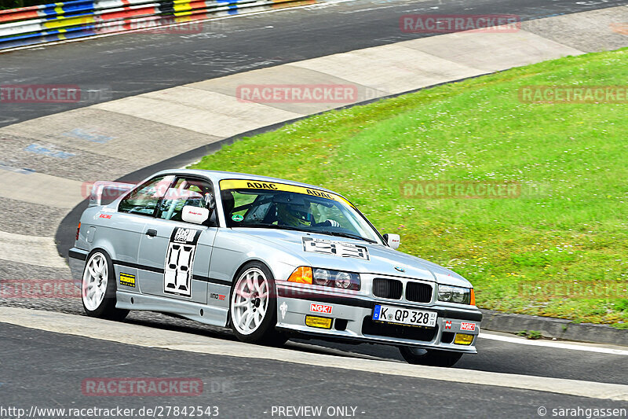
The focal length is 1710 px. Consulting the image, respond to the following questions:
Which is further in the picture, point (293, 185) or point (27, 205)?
point (27, 205)

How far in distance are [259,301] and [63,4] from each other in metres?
37.0

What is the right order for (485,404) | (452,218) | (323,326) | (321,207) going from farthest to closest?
(452,218) → (321,207) → (323,326) → (485,404)

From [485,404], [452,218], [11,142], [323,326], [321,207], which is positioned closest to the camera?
[485,404]

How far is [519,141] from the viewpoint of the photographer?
98.4 feet

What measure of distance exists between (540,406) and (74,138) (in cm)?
2599

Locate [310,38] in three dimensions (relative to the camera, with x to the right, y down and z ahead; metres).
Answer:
(-0.11, -5.16, 51.78)

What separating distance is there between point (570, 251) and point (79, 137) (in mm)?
16546

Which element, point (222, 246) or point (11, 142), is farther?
point (11, 142)

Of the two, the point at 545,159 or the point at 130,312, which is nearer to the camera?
the point at 130,312

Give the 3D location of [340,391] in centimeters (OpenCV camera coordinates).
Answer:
(16, 108, 1019)

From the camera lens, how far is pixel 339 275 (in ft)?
43.5

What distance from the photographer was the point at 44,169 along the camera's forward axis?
3177cm

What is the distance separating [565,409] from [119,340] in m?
4.06

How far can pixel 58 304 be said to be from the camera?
57.3 feet

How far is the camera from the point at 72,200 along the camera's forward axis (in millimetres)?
29406

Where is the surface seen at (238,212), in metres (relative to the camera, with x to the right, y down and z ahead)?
(-0.67, 0.03, 15.23)

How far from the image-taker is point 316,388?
10.3 meters

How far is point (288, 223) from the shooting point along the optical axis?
15.2m

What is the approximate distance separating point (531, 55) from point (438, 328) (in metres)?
34.8

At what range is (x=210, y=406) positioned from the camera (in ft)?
31.1

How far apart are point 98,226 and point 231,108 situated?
2291cm

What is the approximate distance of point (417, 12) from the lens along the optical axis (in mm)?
59125
